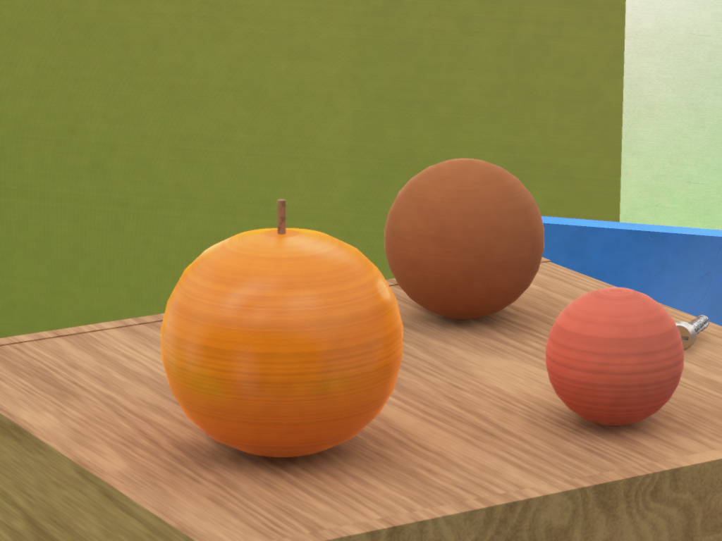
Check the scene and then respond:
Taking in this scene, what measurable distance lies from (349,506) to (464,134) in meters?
3.97

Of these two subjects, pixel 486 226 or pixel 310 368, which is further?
pixel 486 226

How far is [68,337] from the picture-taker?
917mm

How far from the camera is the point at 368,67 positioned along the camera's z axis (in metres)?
4.73

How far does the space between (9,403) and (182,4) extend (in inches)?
158.08

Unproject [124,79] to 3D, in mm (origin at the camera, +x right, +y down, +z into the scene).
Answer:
(-437, -353, 4891)

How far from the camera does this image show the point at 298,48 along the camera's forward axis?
15.639ft

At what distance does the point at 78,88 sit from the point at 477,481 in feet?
13.81

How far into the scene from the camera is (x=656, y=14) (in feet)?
11.28

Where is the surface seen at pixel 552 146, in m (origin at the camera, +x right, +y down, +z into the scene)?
(0.337, -0.219, 4.659)

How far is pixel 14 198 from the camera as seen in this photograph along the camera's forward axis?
502.3cm

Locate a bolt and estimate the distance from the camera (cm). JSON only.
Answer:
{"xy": [692, 330], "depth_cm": 90.0}

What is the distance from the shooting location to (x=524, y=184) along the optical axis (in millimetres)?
4693

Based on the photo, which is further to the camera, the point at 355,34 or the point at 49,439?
the point at 355,34

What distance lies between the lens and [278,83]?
4796mm

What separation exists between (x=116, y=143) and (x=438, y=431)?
4149 mm

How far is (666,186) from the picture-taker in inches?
137.39

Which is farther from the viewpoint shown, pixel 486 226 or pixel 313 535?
pixel 486 226
